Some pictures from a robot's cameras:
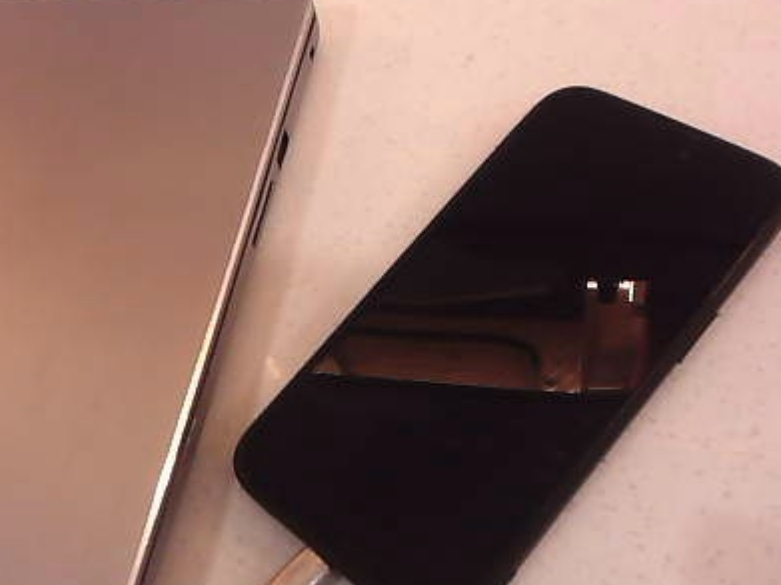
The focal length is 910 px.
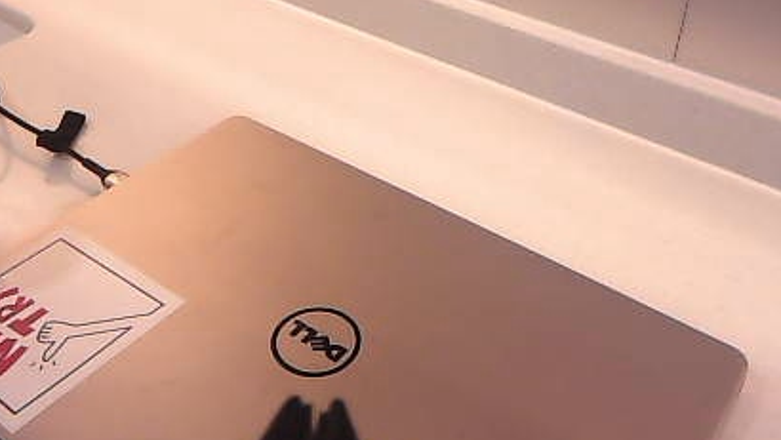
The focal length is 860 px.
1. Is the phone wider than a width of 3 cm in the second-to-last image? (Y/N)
Y
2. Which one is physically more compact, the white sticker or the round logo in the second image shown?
round logo
